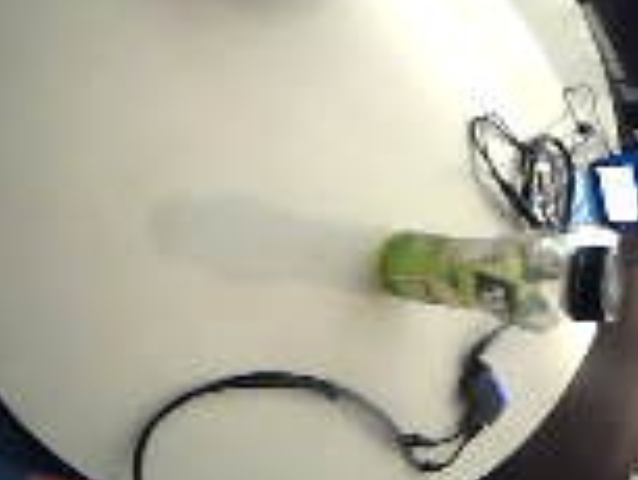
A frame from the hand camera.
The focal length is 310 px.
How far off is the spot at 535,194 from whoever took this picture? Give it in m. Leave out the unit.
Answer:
0.32
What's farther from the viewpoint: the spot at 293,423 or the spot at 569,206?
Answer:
spot at 569,206
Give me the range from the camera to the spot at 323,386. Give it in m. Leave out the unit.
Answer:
0.24
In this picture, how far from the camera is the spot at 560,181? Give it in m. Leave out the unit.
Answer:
0.34
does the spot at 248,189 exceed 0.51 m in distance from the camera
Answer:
No.
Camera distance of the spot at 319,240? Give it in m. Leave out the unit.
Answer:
0.24
